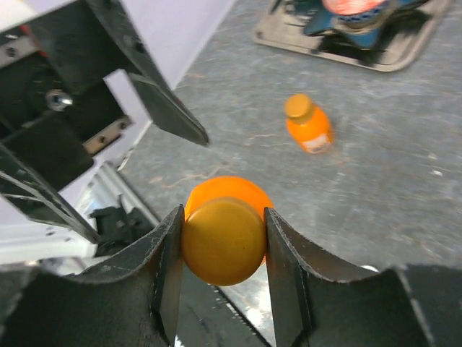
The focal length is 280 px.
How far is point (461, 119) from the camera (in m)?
0.40
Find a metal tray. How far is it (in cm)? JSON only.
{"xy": [279, 29], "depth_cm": 62.7}
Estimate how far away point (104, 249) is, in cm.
47.8
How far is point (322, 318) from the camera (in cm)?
6.0
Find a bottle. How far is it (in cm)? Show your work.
Location: (307, 122)
Endpoints: (293, 138), (321, 109)
Size in pixels = √((321 - 293)² + (138 - 109)²) = 40 px
Real size ≈ 5.9 cm
Depth = focal length × real size / size in pixels = 280 × 5.9 / 40 = 41.3 cm
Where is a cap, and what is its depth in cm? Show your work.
Location: (224, 235)
Endpoints: (223, 197), (223, 285)
Size in pixels = 285 - 197 = 88 px
Real size ≈ 3.9 cm
Depth = focal length × real size / size in pixels = 280 × 3.9 / 88 = 12.4 cm
